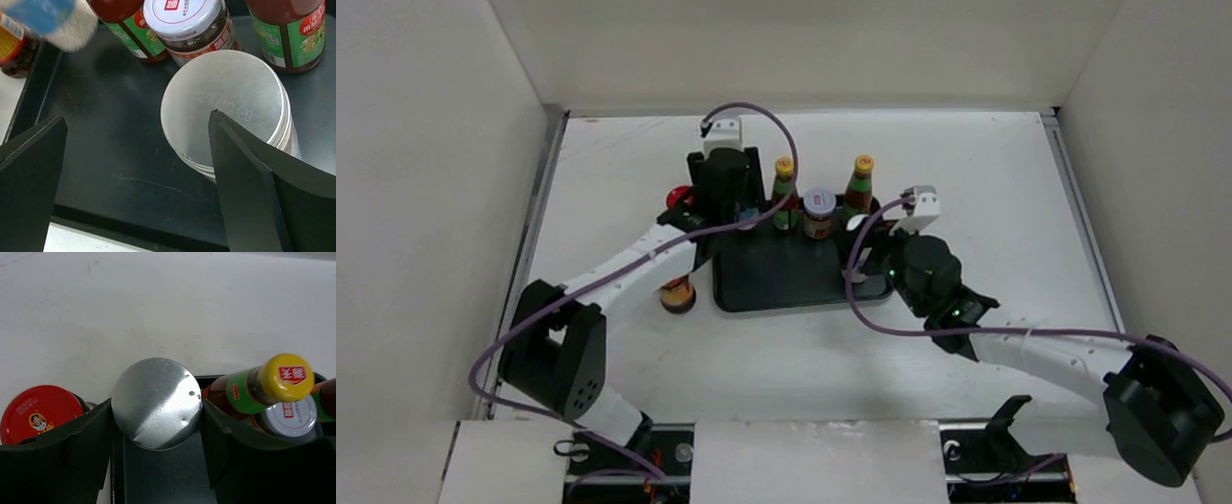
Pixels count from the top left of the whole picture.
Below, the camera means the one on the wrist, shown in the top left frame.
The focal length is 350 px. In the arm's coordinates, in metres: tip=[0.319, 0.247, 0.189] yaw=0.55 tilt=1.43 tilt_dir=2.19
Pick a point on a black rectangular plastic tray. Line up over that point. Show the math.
Black rectangular plastic tray: pixel (103, 171)
Spot straight below the gripper: (175, 152)
Gap right in the picture ≈ -0.119 m
Gap up in the picture ≈ 0.037 m (measured in the arm's xy plane; from this camera angle, the point appears below the landing spot)
Picture right, in the arm's axes = (cos(yaw), sin(yaw)) = (cos(0.55), sin(0.55)) = (0.853, 0.523)
Picture up, in the arm's axes = (-sin(yaw), cos(yaw)) = (-0.523, 0.853)
Move = gap right × picture right + gap up × picture up = -0.119 × (0.853, 0.523) + 0.037 × (-0.523, 0.853) = (-0.121, -0.031) m
Goal = tip + move = (0.319, 0.247) + (-0.121, -0.031) = (0.198, 0.216) m
Distance to move = √((-0.121)² + (-0.031)²) = 0.125 m
Lined up to begin with (within 0.02 m)? 0.125 ≥ 0.02, so no
